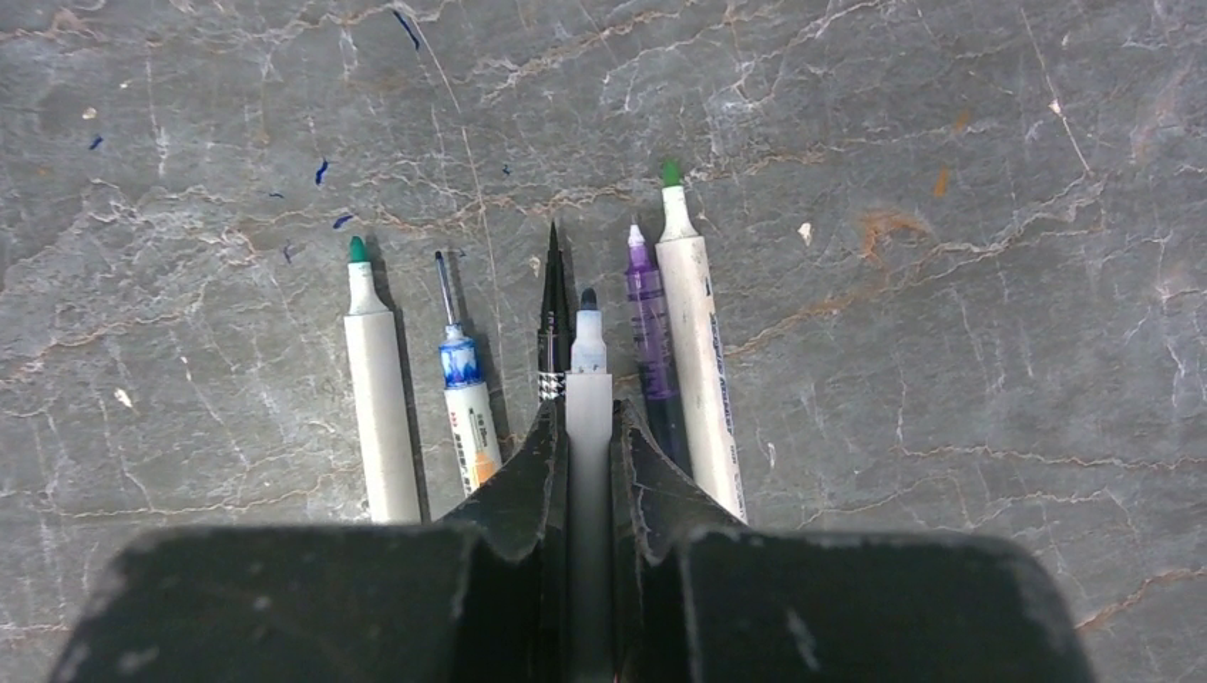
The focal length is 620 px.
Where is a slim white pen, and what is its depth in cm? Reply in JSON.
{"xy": [370, 335], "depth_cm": 15.9}
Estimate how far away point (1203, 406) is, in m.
0.171
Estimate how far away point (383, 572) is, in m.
0.033
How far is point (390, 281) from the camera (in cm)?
16.4
